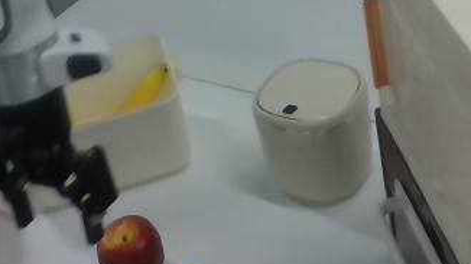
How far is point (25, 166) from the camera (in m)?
0.846
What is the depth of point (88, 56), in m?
0.792
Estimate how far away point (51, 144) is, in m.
0.812
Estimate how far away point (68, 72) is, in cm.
79.1
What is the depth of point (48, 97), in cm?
80.7
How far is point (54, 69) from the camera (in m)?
0.782
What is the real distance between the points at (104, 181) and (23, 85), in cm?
12.4
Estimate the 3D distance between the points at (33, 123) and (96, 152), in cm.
6.5
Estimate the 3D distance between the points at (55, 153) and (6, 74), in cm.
10.0
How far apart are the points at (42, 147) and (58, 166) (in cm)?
3.1
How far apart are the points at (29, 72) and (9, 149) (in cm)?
8.5
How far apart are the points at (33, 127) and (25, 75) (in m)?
0.055
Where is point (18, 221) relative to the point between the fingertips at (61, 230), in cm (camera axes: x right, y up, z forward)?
-4.6, 0.7, 1.2
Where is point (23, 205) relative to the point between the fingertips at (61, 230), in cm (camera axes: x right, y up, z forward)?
-4.1, 2.3, 1.4
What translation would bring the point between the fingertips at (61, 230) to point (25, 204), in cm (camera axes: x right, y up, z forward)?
-3.9, 2.4, 1.6
